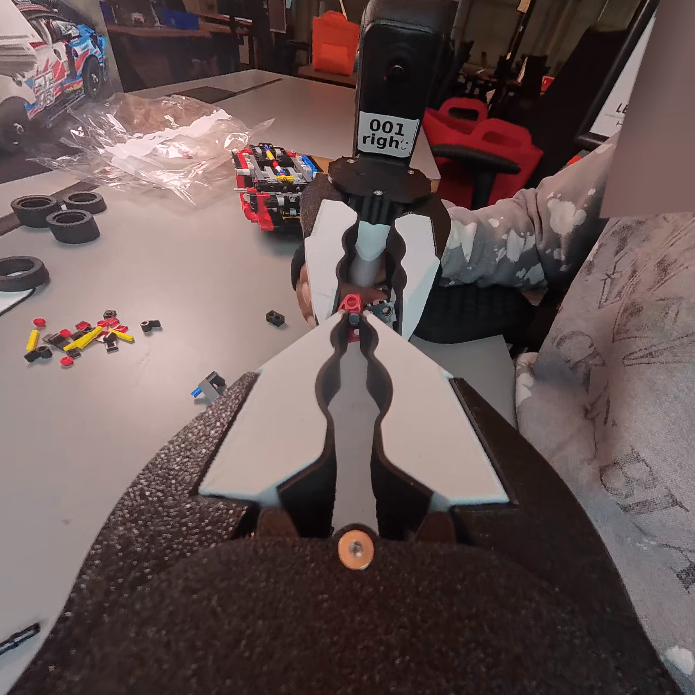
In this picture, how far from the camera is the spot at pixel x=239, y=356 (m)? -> 0.285
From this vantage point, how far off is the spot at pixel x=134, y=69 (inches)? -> 97.3
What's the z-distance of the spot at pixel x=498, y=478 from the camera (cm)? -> 6.6
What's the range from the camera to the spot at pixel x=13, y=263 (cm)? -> 31.2
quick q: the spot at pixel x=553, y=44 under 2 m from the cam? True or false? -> False.
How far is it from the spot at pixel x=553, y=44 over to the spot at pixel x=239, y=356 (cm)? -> 633.8
